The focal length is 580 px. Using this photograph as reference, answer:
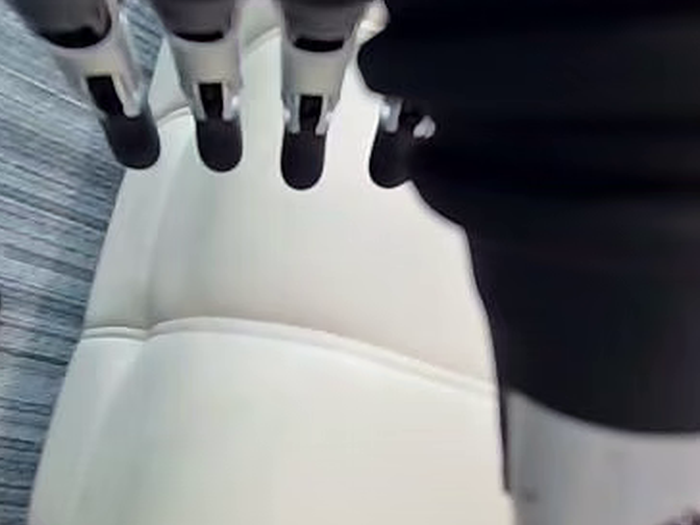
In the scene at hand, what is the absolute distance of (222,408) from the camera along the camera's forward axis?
267 mm

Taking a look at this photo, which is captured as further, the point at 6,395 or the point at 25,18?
the point at 6,395

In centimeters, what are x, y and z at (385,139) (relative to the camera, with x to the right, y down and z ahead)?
(1.1, -4.0, 19.2)

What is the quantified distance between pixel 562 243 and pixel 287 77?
10.8cm

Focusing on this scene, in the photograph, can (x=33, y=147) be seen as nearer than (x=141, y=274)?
No

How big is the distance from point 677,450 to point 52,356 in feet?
1.877

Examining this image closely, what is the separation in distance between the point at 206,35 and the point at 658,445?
11.8 cm

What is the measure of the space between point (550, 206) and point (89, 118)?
2.013 feet

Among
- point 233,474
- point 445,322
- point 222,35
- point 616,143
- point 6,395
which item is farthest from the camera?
point 6,395

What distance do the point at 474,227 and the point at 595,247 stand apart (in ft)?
0.044

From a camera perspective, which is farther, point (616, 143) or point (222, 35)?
point (222, 35)

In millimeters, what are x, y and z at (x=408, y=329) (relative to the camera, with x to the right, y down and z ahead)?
(29, 35, 300)

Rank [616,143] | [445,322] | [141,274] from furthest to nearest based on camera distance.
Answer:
[141,274], [445,322], [616,143]

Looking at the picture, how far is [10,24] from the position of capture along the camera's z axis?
547 mm

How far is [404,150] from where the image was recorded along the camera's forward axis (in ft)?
0.625

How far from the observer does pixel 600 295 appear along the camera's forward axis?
74mm

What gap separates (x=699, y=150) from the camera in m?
0.063

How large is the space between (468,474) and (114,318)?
272 millimetres

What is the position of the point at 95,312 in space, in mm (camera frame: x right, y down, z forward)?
(-216, 42, 469)

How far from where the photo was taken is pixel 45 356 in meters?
0.537

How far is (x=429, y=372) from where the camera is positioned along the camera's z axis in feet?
0.997

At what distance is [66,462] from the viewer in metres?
0.388

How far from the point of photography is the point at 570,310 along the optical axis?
0.252 ft
